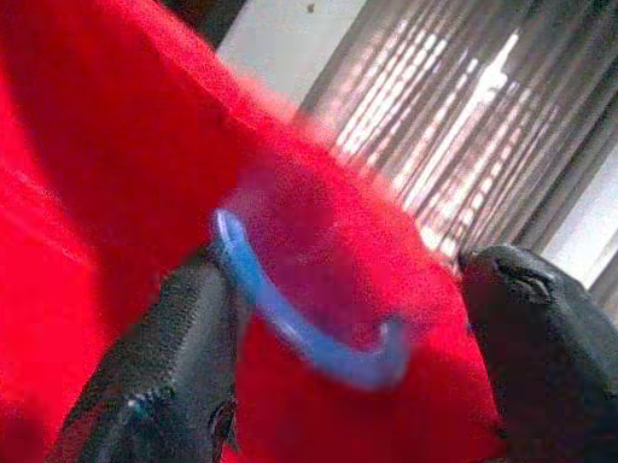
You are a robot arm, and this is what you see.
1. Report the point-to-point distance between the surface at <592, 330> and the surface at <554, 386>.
~9 mm
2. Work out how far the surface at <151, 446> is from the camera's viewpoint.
~60 mm
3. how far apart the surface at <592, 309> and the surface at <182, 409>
~60 mm
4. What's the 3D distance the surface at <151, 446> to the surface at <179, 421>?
~4 mm
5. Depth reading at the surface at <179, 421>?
~63 mm
